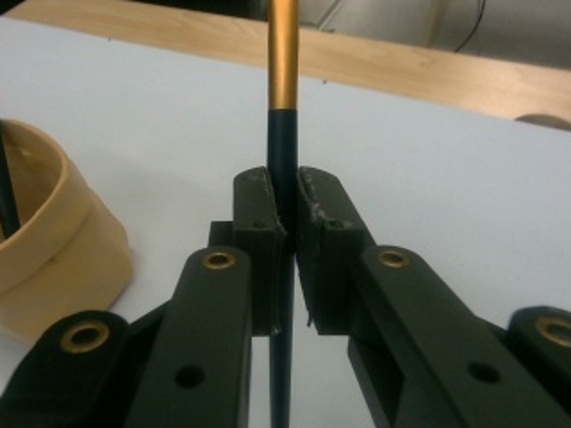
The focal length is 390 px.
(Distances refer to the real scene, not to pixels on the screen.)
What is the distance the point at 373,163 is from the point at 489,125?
3.20 inches

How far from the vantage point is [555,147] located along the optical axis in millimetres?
239

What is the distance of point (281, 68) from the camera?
8.6 centimetres

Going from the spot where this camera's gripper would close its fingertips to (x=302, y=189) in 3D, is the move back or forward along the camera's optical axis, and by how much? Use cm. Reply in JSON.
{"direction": "back", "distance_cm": 2.2}

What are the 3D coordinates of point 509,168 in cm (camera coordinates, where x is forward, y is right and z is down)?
(23.0, 12.7, -2.6)

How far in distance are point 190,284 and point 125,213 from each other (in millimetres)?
169

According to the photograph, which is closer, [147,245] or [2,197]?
[2,197]

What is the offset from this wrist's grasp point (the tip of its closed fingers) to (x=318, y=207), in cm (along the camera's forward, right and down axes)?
(-3.0, 0.7, -0.8)

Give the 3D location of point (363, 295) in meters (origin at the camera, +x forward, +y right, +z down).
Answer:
(0.073, 0.014, 0.015)

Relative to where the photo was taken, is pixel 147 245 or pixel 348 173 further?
pixel 348 173

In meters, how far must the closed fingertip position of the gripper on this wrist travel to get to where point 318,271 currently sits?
0.035

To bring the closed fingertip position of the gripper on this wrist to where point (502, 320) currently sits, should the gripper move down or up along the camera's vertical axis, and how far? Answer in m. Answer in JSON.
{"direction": "down", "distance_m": 0.040}

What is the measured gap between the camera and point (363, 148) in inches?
9.54

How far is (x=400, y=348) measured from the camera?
2.31 inches

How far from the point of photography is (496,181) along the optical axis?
225mm

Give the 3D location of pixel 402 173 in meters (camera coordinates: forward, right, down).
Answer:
(0.229, 0.067, -0.023)

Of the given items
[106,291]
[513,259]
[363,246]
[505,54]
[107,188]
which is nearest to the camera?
[363,246]

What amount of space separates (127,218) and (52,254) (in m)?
0.085

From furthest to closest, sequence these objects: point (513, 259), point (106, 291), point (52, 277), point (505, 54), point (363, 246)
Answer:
point (505, 54)
point (513, 259)
point (106, 291)
point (52, 277)
point (363, 246)

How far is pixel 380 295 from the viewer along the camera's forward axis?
6.6 centimetres

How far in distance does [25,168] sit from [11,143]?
0.012 m

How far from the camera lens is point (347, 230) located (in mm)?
77

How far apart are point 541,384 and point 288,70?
0.236ft

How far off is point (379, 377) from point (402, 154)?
7.43 inches

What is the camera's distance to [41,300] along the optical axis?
0.137m

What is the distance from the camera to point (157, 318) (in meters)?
0.067

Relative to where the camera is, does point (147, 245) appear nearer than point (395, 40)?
Yes
